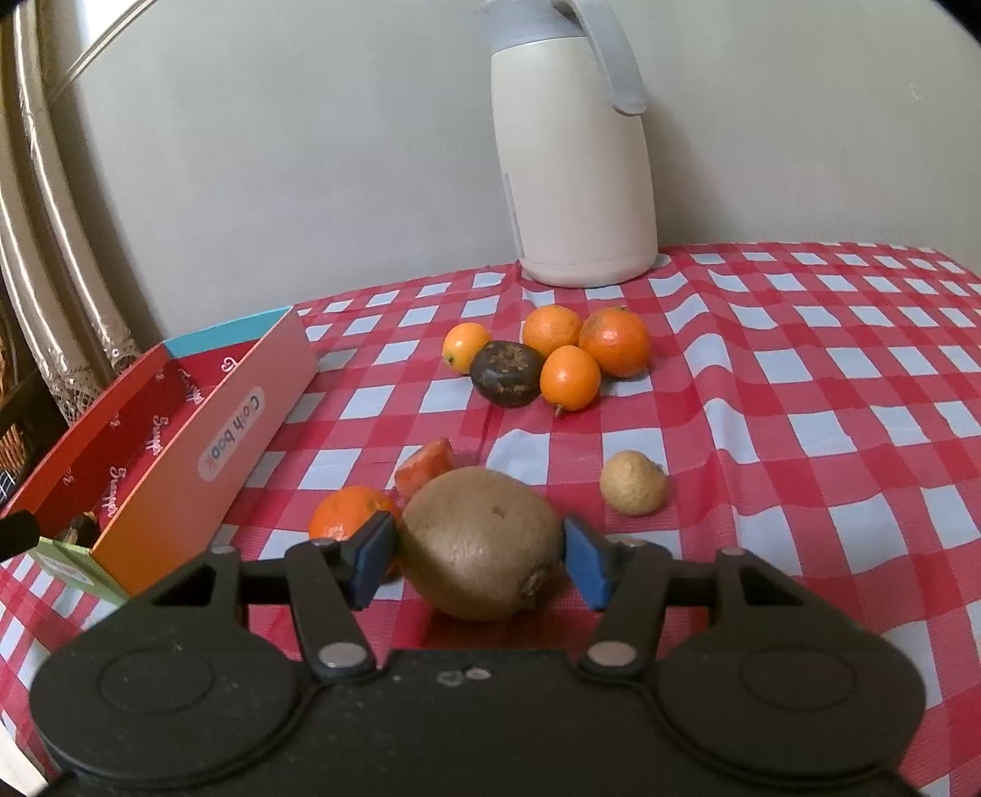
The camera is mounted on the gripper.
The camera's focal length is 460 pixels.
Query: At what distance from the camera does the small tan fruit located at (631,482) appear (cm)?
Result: 16.2
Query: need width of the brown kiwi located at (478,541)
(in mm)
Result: 46
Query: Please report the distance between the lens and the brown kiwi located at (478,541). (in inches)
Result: 4.8
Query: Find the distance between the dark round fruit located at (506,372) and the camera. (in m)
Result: 0.242
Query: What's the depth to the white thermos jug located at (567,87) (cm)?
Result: 26.3
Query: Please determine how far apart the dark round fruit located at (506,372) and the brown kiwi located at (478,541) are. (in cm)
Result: 13.5
